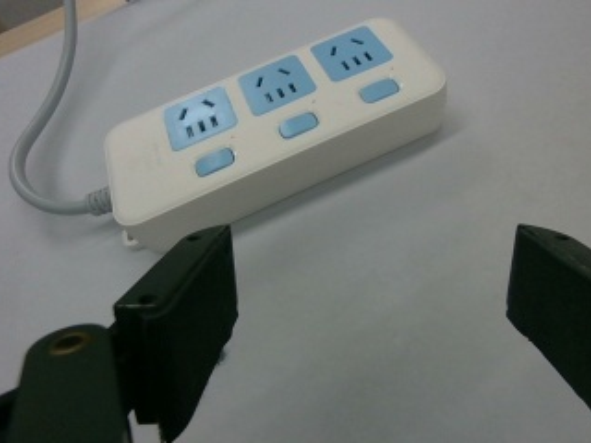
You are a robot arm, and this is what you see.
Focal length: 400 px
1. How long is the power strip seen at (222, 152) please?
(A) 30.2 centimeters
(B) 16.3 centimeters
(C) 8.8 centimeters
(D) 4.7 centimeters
(B)
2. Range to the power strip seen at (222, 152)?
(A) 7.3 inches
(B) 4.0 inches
(A)
